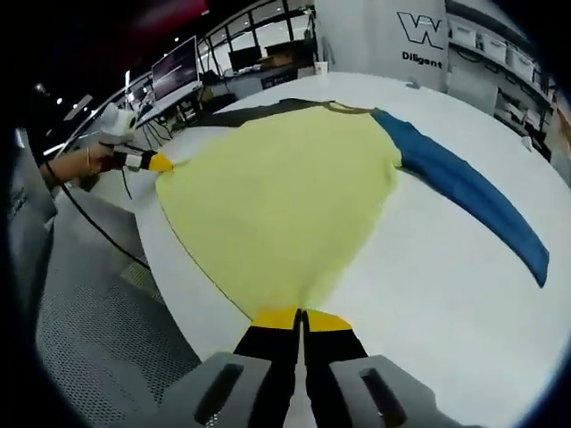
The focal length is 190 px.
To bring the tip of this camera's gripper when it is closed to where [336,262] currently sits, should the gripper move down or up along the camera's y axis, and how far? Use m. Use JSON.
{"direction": "up", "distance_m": 0.022}

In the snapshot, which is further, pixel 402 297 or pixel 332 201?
pixel 332 201

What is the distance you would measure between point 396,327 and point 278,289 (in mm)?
100

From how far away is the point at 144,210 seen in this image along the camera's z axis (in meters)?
0.26

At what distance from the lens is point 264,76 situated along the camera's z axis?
168.6cm

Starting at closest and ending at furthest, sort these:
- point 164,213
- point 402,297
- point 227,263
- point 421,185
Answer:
point 402,297
point 227,263
point 421,185
point 164,213

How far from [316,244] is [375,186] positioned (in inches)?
3.96

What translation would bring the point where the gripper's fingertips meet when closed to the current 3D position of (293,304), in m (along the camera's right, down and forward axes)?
(-0.013, 0.008, 0.010)

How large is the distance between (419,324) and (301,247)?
124 mm

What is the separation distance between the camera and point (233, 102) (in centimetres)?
214.0

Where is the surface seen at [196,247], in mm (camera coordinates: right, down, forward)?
(-110, 27, 188)

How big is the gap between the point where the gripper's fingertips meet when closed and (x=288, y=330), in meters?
0.05

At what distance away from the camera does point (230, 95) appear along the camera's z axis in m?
2.07

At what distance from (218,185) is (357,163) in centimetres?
19.4

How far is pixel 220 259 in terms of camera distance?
0.571 ft

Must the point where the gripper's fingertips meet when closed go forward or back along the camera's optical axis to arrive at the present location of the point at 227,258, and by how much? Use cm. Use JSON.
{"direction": "forward", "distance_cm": 4.5}

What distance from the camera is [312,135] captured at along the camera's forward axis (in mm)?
293

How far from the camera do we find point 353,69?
5.913 feet

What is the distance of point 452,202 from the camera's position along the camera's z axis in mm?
171

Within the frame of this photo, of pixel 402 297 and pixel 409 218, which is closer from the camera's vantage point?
pixel 402 297

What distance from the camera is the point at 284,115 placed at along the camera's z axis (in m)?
0.38

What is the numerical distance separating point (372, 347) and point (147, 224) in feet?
1.09

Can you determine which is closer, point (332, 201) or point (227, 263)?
point (227, 263)

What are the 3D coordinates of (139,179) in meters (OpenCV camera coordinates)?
(-0.414, -0.116, 0.362)

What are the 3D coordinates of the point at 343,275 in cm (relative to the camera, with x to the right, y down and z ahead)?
(3.8, 4.3, 14.6)

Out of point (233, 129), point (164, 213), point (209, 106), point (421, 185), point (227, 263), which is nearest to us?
point (227, 263)

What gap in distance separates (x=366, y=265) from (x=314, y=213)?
0.241 feet
